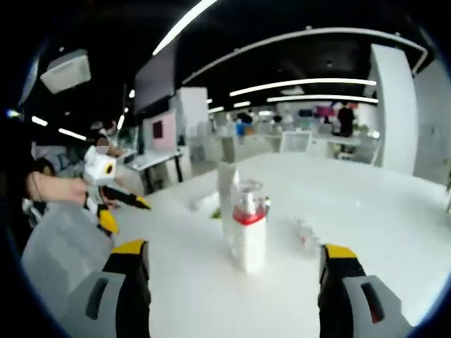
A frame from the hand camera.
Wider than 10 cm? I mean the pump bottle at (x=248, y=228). No
